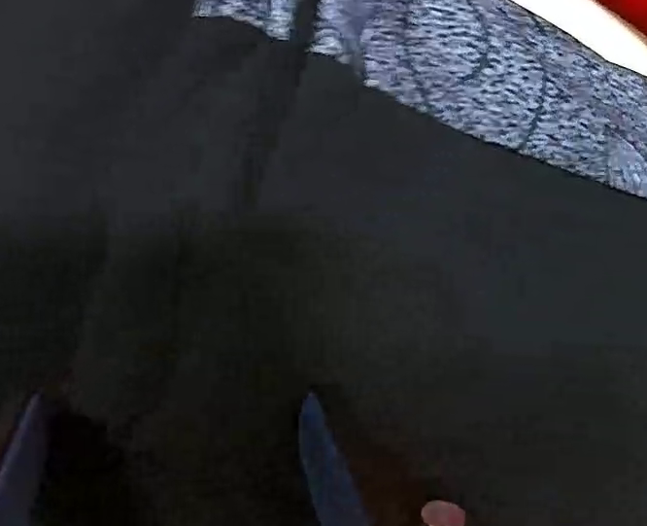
[INFO] the pants at (30, 174) z-depth (m): 0.140
[INFO] range to the point at (512, 276) (m): 0.169
[INFO] line length the pants at (30, 174) to the point at (351, 31) (m): 0.099
[INFO] lens-to-point at (283, 356) distance (m): 0.142
[INFO] camera depth of the point at (351, 31) (m): 0.165
[INFO] farther object (the point at (108, 462) | the point at (595, 455)): point at (595, 455)
